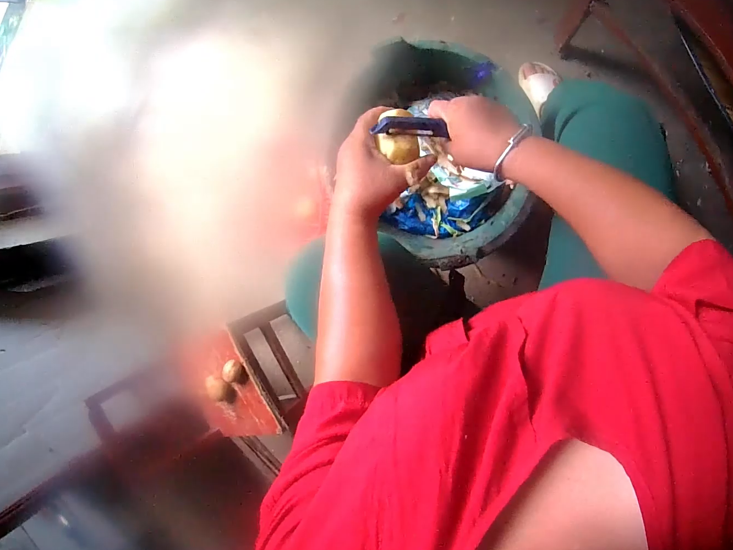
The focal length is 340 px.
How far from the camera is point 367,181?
1.061 feet

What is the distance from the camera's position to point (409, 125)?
323 millimetres

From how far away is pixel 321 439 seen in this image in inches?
9.69

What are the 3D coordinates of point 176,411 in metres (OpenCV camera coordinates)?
(-0.538, 0.387, 0.799)

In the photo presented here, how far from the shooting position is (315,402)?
29.2 cm

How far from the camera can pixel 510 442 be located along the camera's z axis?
161mm

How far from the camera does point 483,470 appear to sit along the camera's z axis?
15.5 centimetres

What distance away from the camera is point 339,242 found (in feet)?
1.10

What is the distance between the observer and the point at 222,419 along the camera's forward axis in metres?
0.79

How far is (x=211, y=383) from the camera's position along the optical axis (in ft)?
2.35
